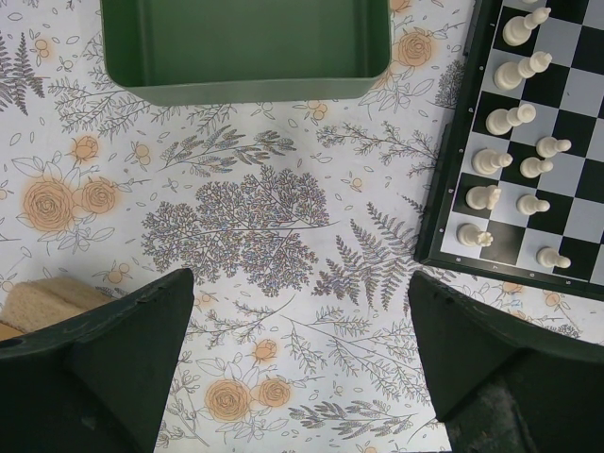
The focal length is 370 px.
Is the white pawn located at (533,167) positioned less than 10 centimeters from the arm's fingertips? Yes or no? No.
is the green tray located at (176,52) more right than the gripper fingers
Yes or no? No.
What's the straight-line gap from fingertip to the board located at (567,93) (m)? About 0.275 meters.
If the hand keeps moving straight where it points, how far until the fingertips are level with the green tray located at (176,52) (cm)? About 20.8 centimeters.
